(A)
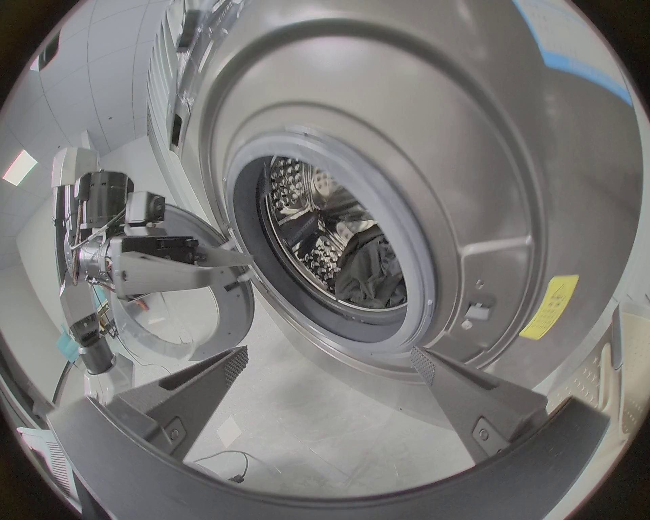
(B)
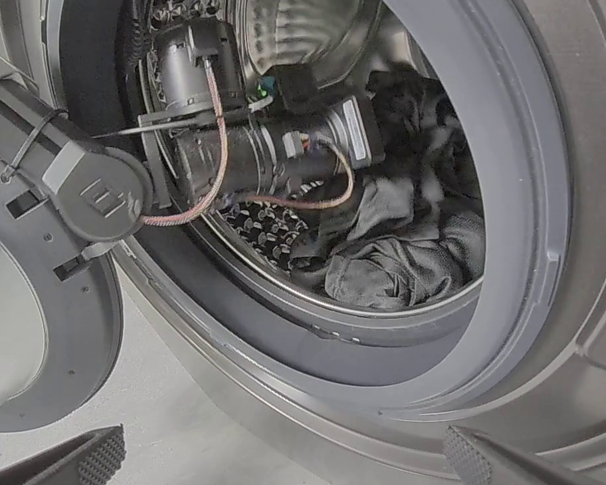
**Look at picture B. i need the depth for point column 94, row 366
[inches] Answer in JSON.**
{"result_in": 13.9}

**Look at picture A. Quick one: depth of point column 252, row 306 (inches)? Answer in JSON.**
{"result_in": 15.6}

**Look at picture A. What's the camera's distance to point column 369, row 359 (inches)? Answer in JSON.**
{"result_in": 10.9}

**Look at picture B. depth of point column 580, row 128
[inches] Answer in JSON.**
{"result_in": 2.6}

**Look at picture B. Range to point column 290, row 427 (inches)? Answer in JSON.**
{"result_in": 13.6}

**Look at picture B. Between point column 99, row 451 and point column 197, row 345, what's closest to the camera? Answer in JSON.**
{"result": "point column 99, row 451"}

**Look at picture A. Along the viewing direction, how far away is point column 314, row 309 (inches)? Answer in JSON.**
{"result_in": 14.4}

